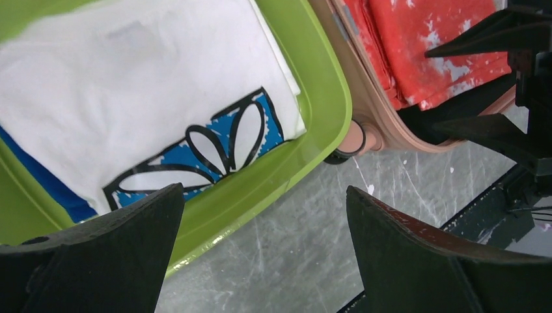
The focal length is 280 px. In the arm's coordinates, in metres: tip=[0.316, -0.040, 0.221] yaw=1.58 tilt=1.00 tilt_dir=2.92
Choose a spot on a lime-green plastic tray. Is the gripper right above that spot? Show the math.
Lime-green plastic tray: pixel (228, 205)
Spot straight below the gripper: (217, 183)
Gap right in the picture: about 0.013 m
Gap up in the picture: about -0.023 m
Picture right, in the arm's axes = (cos(yaw), sin(yaw)) = (cos(1.58), sin(1.58)) = (-0.009, 1.000)
Picture up, in the arm's axes = (-sin(yaw), cos(yaw)) = (-1.000, -0.009)
Move = gap right * picture right + gap up * picture up = 0.013 * (-0.009, 1.000) + (-0.023) * (-1.000, -0.009) = (0.023, 0.013) m
New position = tip + move = (0.316, -0.040) + (0.023, 0.013) = (0.339, -0.027) m
Distance to move = sqrt(0.023^2 + 0.013^2) = 0.026 m
Lined up (within 0.02 m)? 0.026 >= 0.02, so no
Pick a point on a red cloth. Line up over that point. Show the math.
Red cloth: pixel (405, 26)
Spot straight below the gripper: (217, 183)
Gap right in the picture: about 0.220 m
Gap up in the picture: about 0.197 m
Picture right, in the arm's axes = (cos(yaw), sin(yaw)) = (cos(1.58), sin(1.58)) = (-0.009, 1.000)
Picture up, in the arm's axes = (-sin(yaw), cos(yaw)) = (-1.000, -0.009)
Move = gap right * picture right + gap up * picture up = 0.220 * (-0.009, 1.000) + 0.197 * (-1.000, -0.009) = (-0.199, 0.218) m
New position = tip + move = (0.316, -0.040) + (-0.199, 0.218) = (0.117, 0.178) m
Distance to move = sqrt((-0.199)^2 + 0.218^2) = 0.295 m
Lined up to begin with (within 0.02 m)? 0.295 >= 0.02, so no
